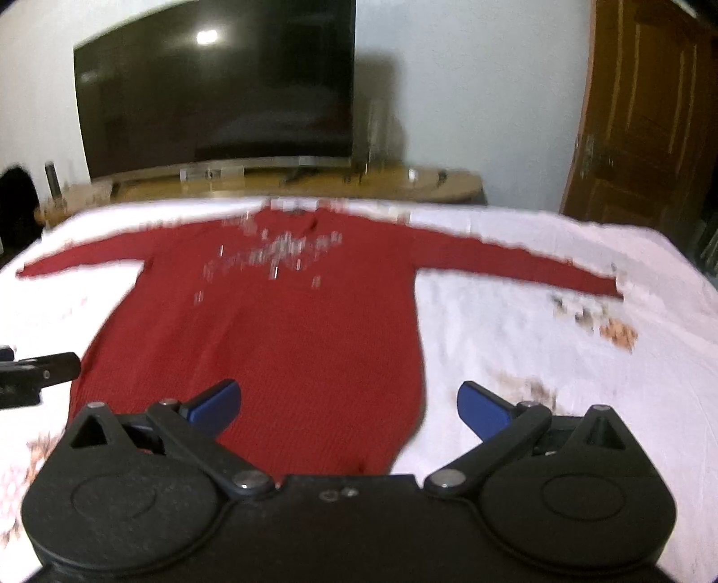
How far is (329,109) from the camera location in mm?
937

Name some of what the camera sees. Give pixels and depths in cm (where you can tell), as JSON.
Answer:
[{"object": "brown wooden door", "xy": [650, 112]}, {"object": "white sheet", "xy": [538, 358], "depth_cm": 35.7}, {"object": "wooden sideboard", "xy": [426, 186], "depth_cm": 107.5}, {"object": "red long-sleeved knit sweater", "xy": [278, 340], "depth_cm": 36.8}, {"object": "large dark TV", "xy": [215, 90], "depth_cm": 88.4}]

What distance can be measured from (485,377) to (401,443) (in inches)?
5.06

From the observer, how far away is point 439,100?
109.3 cm

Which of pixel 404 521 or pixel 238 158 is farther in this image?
pixel 238 158

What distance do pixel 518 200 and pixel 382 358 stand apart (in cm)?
130.0

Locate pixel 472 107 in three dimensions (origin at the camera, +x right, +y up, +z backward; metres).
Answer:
(0.466, 0.791, -1.093)

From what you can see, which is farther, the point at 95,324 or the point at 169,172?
the point at 169,172

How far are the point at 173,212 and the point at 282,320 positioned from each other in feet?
1.613

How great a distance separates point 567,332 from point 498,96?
1127mm

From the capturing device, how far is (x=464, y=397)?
0.125 metres

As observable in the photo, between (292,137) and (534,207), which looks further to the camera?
(534,207)

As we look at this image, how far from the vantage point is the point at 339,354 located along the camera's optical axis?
35.7 cm

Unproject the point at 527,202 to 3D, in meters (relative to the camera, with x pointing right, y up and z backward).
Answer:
(0.780, 0.468, -1.308)

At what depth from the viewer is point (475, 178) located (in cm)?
119.4

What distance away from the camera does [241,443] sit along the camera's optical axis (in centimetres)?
26.0

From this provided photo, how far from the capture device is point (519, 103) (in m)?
1.044

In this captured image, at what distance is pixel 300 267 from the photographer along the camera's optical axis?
488mm
